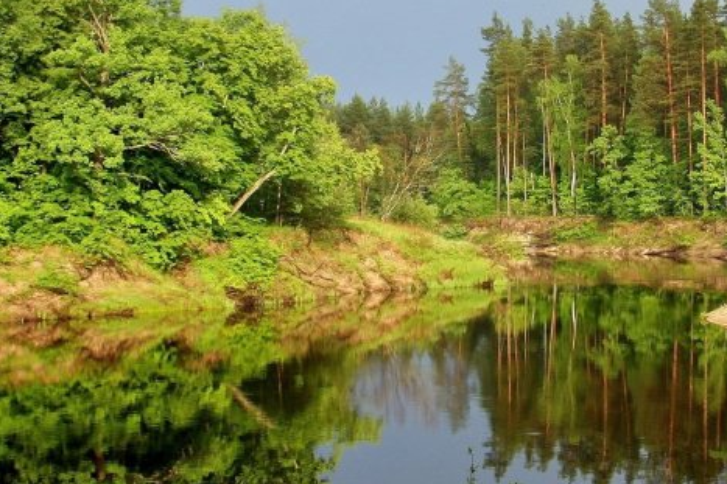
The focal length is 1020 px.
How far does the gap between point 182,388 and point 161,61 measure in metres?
21.4

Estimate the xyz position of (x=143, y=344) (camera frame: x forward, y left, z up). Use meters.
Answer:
(40.13, 8.09, -3.80)

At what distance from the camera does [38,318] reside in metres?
45.2

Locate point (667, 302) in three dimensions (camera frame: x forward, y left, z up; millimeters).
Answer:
(53161, -16156, -3276)

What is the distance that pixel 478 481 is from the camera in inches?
874

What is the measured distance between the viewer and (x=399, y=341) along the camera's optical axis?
4179 cm

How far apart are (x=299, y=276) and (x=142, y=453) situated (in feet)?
102

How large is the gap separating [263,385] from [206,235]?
20674 millimetres

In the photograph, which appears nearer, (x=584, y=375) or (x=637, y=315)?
(x=584, y=375)

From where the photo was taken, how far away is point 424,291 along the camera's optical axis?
61023 mm

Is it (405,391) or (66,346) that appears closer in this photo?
(405,391)

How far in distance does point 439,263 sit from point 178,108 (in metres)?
22.2

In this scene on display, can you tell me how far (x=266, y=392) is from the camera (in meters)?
31.4

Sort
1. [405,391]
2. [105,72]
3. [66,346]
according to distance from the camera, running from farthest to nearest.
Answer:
1. [105,72]
2. [66,346]
3. [405,391]

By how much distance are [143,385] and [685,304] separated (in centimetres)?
3032

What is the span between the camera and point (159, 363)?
3627cm

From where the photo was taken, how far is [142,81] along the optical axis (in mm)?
48509

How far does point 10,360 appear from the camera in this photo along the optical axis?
36428 mm

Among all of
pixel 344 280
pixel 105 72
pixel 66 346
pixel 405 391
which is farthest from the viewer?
pixel 344 280

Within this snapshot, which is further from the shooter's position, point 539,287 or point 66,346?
point 539,287

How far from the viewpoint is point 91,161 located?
4689 cm

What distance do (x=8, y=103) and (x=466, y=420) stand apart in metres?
27.6

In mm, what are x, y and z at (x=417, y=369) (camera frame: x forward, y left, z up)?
(35627, -1933, -4386)
